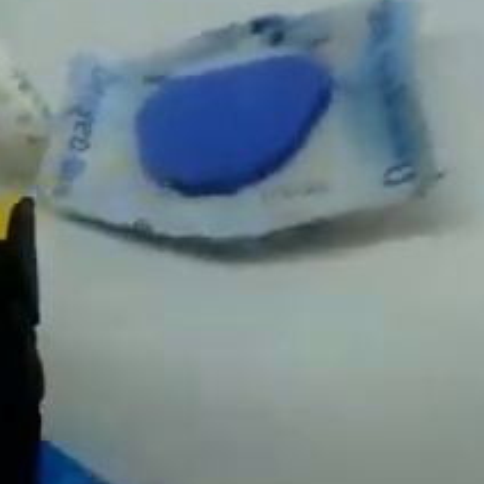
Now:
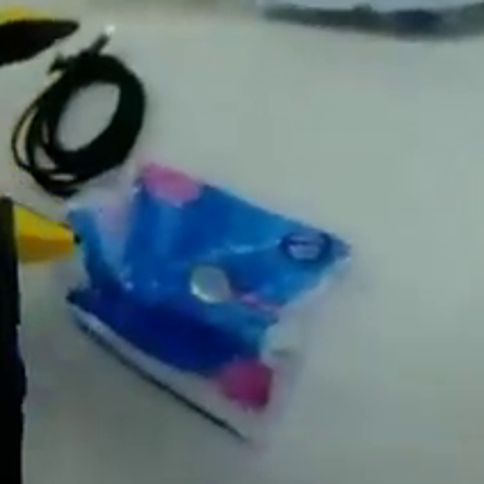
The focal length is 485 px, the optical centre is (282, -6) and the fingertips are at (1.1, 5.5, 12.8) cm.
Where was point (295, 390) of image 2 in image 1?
out of view
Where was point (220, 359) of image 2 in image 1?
out of view
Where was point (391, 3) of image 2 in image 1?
[178, 221]
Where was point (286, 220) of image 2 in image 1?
[78, 474]
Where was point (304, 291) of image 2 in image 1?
out of view
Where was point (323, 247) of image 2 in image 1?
out of view
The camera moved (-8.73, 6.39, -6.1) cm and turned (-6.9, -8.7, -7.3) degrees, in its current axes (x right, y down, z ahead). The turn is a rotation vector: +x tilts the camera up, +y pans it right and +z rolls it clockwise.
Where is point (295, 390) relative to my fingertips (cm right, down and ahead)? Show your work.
Same point in image 1: out of view, so can't triangulate
Depth by eye ≈ 15.0 cm
Right of the camera ≈ 0.5 cm
Down from the camera ≈ 16.3 cm
From the fingertips = (right, down, depth) − fingertips = (0.5, 16.3, 15.0) − (1.1, 5.5, 12.8) = (-0.6, 10.8, 2.2) cm
Between the fingers? no
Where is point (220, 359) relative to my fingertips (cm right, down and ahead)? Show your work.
Same point in image 1: out of view, so can't triangulate
Depth by eye ≈ 16.1 cm
Right of the camera ≈ -2.6 cm
Down from the camera ≈ 15.5 cm
From the fingertips = (right, down, depth) − fingertips = (-2.6, 15.5, 16.1) − (1.1, 5.5, 12.8) = (-3.7, 10.0, 3.3) cm
Between the fingers? no
